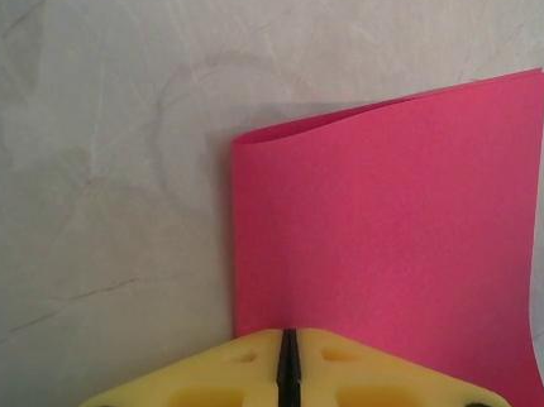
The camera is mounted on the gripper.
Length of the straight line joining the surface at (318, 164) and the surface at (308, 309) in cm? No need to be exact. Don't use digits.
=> Three centimetres.
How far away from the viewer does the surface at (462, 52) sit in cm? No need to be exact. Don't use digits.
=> Ten centimetres.
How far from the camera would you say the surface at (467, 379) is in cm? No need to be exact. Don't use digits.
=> Fourteen centimetres.
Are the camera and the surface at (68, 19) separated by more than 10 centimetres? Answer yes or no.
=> No.
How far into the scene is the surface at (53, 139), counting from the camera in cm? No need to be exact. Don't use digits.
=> Six centimetres.
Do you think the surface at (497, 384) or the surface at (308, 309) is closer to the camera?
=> The surface at (308, 309).
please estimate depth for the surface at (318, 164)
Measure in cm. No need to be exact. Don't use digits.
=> Eight centimetres.
